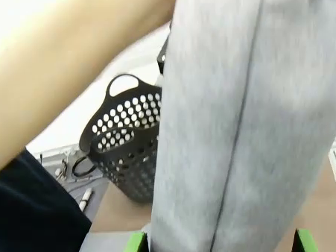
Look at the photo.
The image puts the point at (14,243) at a depth of 451 mm.
The point at (128,173) lies at roughly 550 mm from the camera.
For the point at (140,167) versus the point at (80,171), closer to the camera is the point at (140,167).
Seen from the camera, of the point at (112,185) and the point at (133,248) the further one is the point at (112,185).
In the real scene, the point at (128,173) and the point at (133,248) are separated by 444 mm, point to point.
distance from the point at (112,185) to the point at (80,171) is roughly 1800 mm
